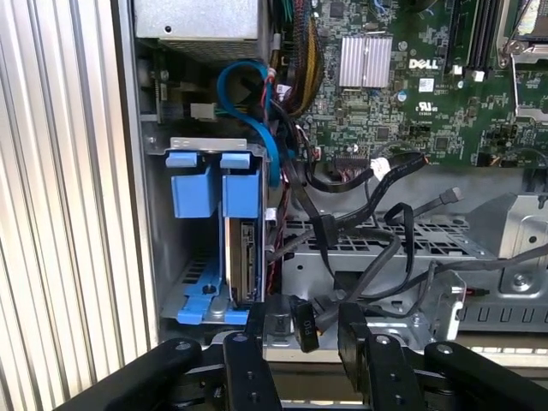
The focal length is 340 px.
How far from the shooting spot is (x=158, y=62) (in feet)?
0.646

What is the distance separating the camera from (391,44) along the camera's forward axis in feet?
0.979

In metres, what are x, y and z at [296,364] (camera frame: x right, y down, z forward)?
(0.014, 0.101, 0.220)

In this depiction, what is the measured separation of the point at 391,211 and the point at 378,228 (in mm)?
20

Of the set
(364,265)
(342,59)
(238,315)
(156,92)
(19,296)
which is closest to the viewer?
(156,92)

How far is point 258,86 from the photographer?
10.03 inches

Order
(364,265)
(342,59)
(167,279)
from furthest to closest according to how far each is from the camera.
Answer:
(342,59), (364,265), (167,279)

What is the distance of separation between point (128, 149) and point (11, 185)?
0.896 feet

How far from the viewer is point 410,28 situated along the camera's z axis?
0.965ft

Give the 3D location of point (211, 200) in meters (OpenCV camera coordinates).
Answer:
(-0.039, -0.005, 0.208)

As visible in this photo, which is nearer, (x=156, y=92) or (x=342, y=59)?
(x=156, y=92)

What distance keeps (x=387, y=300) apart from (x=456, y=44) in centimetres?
22.6

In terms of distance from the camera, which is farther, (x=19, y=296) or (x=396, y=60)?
(x=19, y=296)

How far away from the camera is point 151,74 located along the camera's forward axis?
0.648 ft

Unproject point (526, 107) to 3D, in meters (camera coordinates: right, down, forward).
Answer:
(0.228, -0.092, 0.303)

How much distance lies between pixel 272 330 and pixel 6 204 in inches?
13.23

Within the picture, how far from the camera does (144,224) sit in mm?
195

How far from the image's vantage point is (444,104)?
0.313m

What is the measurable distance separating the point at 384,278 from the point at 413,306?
1.78 inches

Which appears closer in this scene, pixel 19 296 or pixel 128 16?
pixel 128 16

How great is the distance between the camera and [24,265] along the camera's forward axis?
15.33 inches

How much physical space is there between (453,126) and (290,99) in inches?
6.74

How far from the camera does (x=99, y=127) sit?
1.139 ft
